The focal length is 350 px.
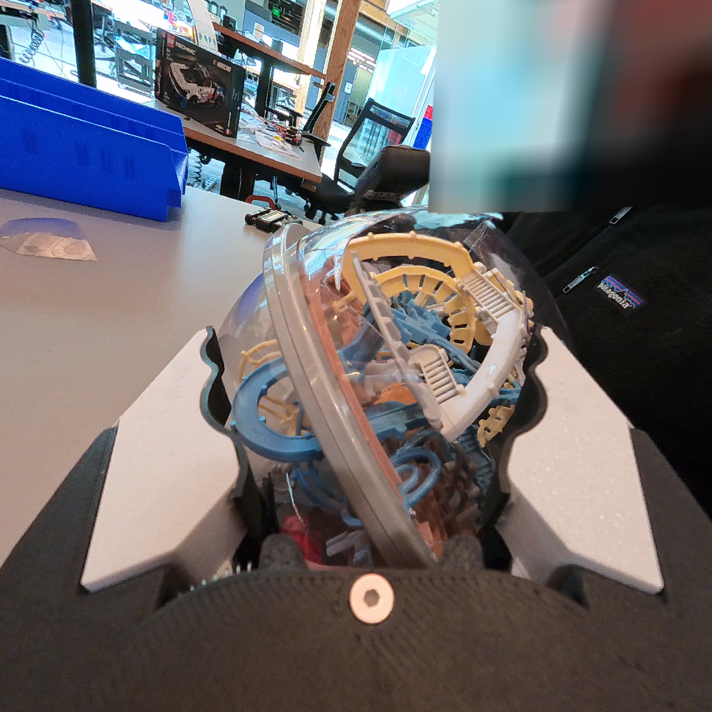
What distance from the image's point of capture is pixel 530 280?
167 mm

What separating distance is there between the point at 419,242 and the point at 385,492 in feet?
0.346

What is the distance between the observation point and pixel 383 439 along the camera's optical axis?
0.367ft

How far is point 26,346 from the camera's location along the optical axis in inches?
10.86

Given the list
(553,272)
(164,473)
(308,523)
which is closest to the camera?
(164,473)

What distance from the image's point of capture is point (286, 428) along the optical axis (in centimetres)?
11.8

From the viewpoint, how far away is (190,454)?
78 mm

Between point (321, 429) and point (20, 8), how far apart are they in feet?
12.466

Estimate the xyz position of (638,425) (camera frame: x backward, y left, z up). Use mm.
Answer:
(-259, -219, -53)

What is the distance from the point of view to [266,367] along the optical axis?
125 millimetres

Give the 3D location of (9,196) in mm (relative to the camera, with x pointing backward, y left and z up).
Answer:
(-432, 403, 187)

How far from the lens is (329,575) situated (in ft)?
0.170

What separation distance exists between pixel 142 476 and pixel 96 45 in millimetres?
6877

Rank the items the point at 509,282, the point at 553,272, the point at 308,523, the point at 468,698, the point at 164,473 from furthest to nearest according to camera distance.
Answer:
1. the point at 553,272
2. the point at 509,282
3. the point at 308,523
4. the point at 164,473
5. the point at 468,698

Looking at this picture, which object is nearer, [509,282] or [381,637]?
[381,637]

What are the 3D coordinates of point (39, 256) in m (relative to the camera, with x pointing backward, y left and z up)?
(-0.364, 0.312, 0.099)

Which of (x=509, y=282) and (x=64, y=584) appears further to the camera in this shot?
(x=509, y=282)

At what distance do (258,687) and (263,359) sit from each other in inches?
3.73

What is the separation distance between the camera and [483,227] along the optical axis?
0.172 meters

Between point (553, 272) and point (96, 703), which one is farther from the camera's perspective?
point (553, 272)

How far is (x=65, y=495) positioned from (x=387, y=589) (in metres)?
0.064

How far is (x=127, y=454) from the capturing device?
0.078 m

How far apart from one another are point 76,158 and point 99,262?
0.151 metres
